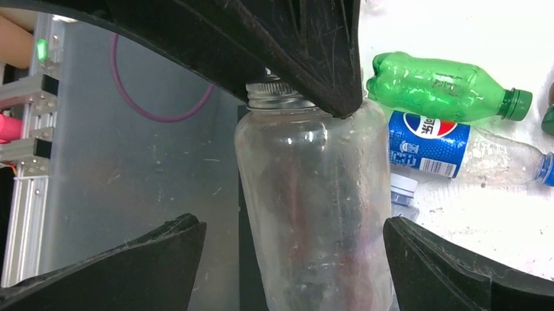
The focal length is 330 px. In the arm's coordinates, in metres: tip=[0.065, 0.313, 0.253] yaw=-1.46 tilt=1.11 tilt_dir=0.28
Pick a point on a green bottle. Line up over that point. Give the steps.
Green bottle: pixel (443, 87)
Going straight down, the gripper lands at: (292, 222)
Offset right in the image: about 0.091 m
Offset up in the image: about 0.151 m
Image right, in the arm's axes = (cos(yaw), sin(yaw)) = (cos(-1.46), sin(-1.46)) = (0.111, -0.994)
Image up, in the arm's axes = (-sin(yaw), cos(yaw)) = (0.994, 0.111)
Move = offset right * image right + offset up * image up = 0.091 * (0.111, -0.994) + 0.151 * (0.994, 0.111) = (0.160, -0.074) m
Target = tip + move = (0.065, 0.313) + (0.160, -0.074) = (0.225, 0.239) m
Distance to move = sqrt(0.160^2 + (-0.074)^2) = 0.176 m
Lined up already (within 0.02 m)? 0.176 >= 0.02, so no
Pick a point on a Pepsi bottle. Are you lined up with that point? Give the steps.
Pepsi bottle: pixel (466, 148)
Going straight down, the gripper lands at: (292, 222)
Offset right in the image: about 0.105 m
Offset up in the image: about 0.083 m
Image right, in the arm's axes = (cos(yaw), sin(yaw)) = (cos(-1.46), sin(-1.46)) = (0.111, -0.994)
Image up, in the arm's axes = (-sin(yaw), cos(yaw)) = (0.994, 0.111)
Move = offset right * image right + offset up * image up = 0.105 * (0.111, -0.994) + 0.083 * (0.994, 0.111) = (0.094, -0.095) m
Target = tip + move = (0.065, 0.313) + (0.094, -0.095) = (0.159, 0.218) m
Distance to move = sqrt(0.094^2 + (-0.095)^2) = 0.134 m
Lined up (within 0.02 m)? 0.134 >= 0.02, so no
